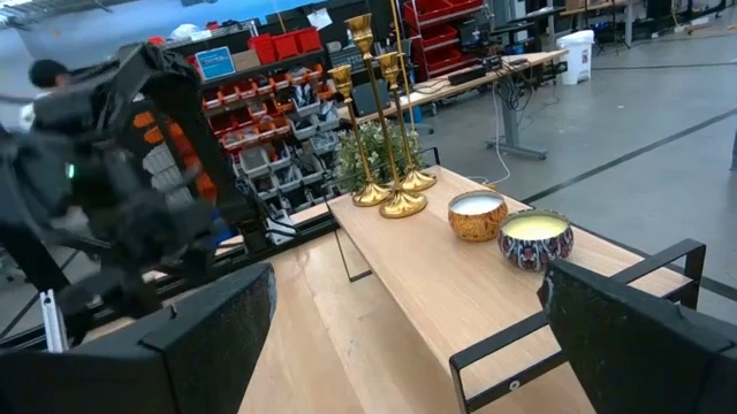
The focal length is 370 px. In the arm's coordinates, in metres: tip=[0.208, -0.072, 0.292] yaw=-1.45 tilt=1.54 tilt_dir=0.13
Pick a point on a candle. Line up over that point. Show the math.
Candle: at (531, 228)
Going straight down, the gripper lands: below the image
Gap right in the image ≈ 0.103 m
Gap up in the image ≈ 0.205 m
Image right, in the arm's axes = (cos(yaw), sin(yaw)) = (cos(-1.45), sin(-1.45)) = (0.121, -0.993)
Image up, in the arm's axes = (-sin(yaw), cos(yaw)) = (0.993, 0.121)
Move = gap right × image right + gap up × image up = 0.103 × (0.121, -0.993) + 0.205 × (0.993, 0.121) = (0.216, -0.077) m
Goal = tip + move = (0.208, -0.072) + (0.216, -0.077) = (0.424, -0.149) m
Length of the move = √(0.216² + (-0.077)²) = 0.229 m
Lined up to begin with (within 0.02 m)? 0.229 ≥ 0.02, so no
